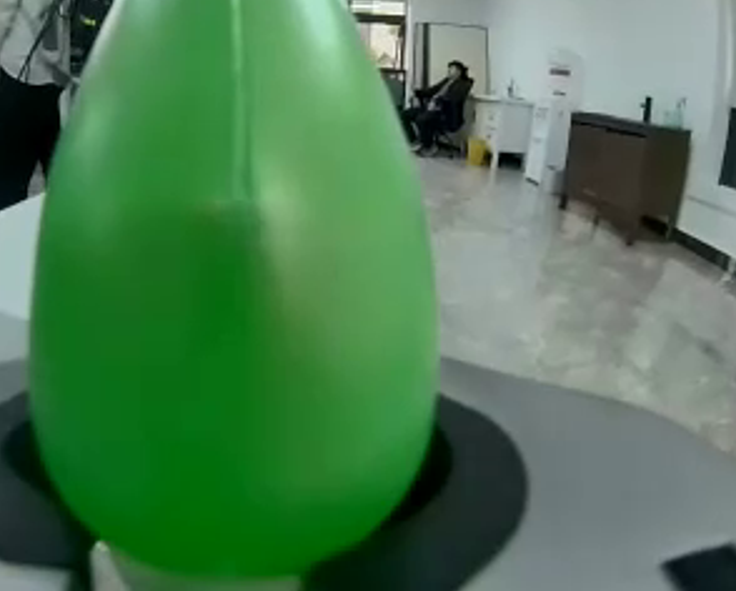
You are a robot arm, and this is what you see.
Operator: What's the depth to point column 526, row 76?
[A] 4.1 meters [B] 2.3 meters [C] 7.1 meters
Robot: A
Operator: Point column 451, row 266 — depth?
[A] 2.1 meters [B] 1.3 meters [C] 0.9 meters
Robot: A
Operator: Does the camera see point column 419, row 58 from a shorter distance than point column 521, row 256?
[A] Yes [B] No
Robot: B
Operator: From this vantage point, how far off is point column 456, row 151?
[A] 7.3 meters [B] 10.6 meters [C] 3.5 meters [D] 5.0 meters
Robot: D
